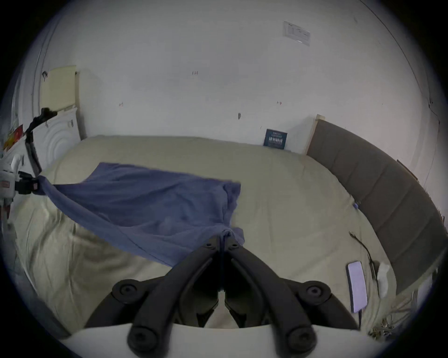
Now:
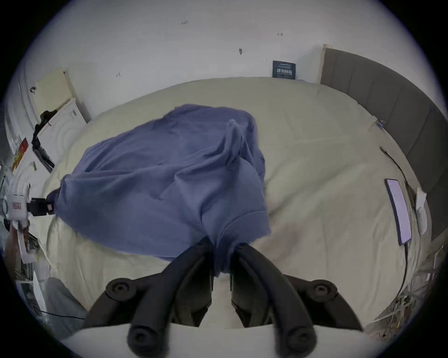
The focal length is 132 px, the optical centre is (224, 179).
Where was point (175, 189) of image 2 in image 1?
hidden
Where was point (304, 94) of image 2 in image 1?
[289, 179]
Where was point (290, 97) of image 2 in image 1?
[276, 185]
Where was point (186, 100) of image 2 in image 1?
[180, 170]
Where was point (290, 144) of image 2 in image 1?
[266, 251]
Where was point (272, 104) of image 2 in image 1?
[259, 196]
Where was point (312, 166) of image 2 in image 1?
[280, 272]
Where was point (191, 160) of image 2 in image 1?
hidden
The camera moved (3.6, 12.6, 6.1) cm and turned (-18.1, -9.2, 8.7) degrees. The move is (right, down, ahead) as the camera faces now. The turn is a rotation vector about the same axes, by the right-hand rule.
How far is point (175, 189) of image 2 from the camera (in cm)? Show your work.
In image 1: hidden, so can't triangulate
Depth by eye ≈ 17.3 cm
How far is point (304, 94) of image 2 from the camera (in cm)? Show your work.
In image 1: (289, 179)
Lens distortion: too large to triangulate
Depth by eye ≈ 39.3 cm
